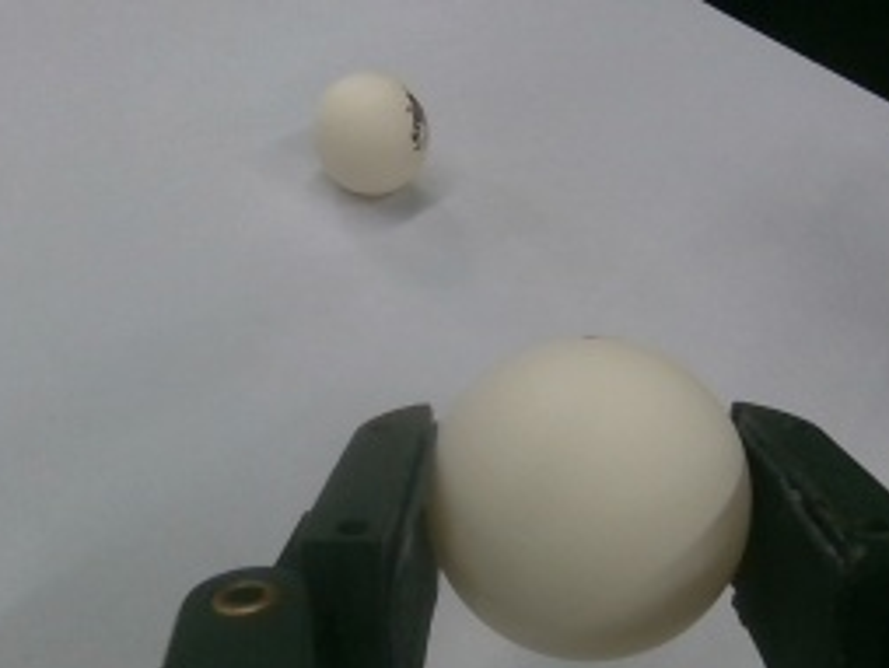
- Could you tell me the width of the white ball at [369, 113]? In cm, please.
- 3.7 cm
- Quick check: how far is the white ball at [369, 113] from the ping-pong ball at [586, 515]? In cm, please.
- 21.2 cm
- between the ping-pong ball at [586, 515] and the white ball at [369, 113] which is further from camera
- the white ball
